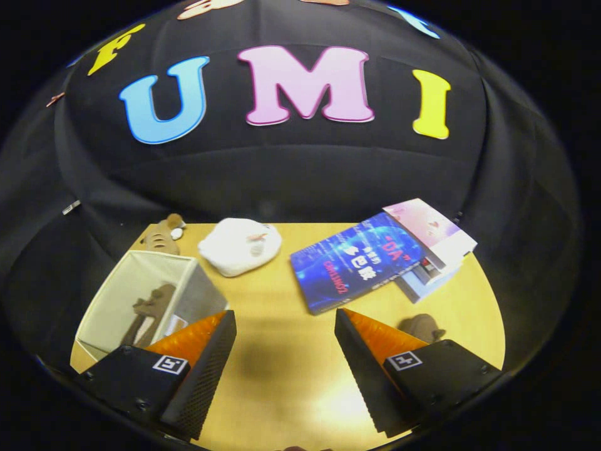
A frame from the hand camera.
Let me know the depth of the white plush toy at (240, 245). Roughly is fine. roughly 42 cm
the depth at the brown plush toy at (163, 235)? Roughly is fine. roughly 55 cm
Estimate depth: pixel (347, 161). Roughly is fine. roughly 60 cm
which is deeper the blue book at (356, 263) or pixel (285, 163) pixel (285, 163)
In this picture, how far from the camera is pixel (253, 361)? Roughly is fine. roughly 30 cm
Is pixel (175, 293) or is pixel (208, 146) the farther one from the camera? pixel (208, 146)
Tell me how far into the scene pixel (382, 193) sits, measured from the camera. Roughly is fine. roughly 68 cm
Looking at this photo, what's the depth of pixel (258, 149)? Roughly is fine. roughly 56 cm
